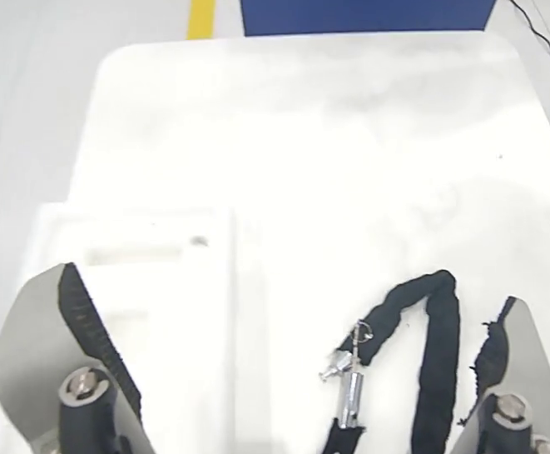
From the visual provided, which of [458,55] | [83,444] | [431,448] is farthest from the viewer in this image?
[458,55]

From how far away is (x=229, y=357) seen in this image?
34.6 cm

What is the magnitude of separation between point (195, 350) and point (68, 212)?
8.00 inches

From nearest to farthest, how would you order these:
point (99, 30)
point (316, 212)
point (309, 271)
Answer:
point (309, 271), point (316, 212), point (99, 30)

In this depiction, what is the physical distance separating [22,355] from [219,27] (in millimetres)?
1721

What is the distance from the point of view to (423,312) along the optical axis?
0.383m

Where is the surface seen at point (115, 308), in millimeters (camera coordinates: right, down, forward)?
(-149, 76, 373)

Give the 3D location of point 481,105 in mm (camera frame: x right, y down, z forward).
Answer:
(271, -160, 526)

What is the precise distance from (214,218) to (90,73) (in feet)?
4.488

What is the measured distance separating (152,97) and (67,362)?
535 millimetres

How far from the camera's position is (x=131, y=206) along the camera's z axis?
425 millimetres

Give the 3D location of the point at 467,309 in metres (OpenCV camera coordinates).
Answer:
(0.193, 0.081, 0.382)

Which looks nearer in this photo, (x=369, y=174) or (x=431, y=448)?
(x=431, y=448)

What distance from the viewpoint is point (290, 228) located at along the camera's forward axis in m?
0.444

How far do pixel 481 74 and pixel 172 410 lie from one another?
56.9 cm

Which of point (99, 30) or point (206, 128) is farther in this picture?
point (99, 30)

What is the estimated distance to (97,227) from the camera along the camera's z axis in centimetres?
41.8

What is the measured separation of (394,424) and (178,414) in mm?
189

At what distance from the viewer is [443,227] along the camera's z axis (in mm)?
434

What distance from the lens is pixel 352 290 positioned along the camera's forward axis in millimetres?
401

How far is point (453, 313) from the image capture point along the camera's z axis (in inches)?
14.62

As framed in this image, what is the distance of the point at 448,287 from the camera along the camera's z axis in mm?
386

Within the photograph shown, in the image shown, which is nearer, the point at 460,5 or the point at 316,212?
the point at 316,212
